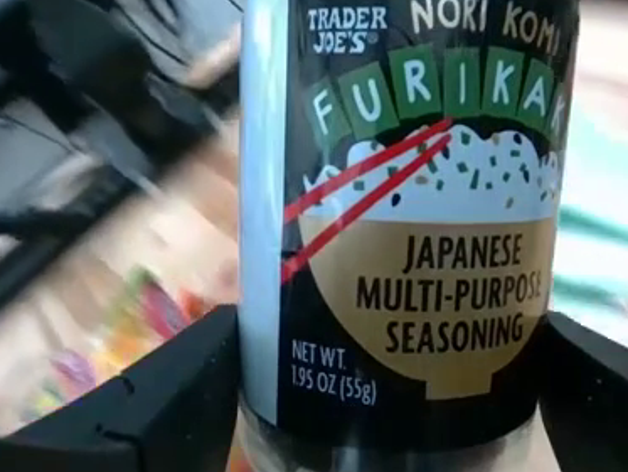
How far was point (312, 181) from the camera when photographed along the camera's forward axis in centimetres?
7.7

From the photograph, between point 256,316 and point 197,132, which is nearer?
point 256,316

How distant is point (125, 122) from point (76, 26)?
10.6 centimetres

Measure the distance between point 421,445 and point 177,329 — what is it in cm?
24.8

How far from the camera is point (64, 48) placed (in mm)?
534

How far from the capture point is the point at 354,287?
0.08m

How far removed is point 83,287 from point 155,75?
0.24 meters

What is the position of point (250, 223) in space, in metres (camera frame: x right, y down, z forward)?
(-0.010, -0.002, 0.089)

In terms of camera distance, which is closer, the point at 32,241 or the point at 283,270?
the point at 283,270

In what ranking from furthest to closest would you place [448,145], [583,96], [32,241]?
[32,241], [583,96], [448,145]

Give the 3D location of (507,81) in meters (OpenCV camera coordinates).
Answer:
(0.026, -0.021, 0.073)

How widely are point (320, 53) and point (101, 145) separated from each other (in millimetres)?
643

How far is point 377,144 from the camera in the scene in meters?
0.07

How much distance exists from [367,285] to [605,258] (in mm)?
316

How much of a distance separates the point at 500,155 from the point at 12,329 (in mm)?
597

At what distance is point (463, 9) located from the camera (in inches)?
2.75

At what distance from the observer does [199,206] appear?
56.9 centimetres

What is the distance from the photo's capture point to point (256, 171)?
85 mm

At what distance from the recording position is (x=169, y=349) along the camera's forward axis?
0.277ft

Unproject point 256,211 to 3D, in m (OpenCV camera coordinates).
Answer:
(-0.009, -0.004, 0.086)

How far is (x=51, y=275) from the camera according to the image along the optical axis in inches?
23.48

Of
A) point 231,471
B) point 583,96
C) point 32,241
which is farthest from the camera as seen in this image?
point 32,241

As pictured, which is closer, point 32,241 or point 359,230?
point 359,230
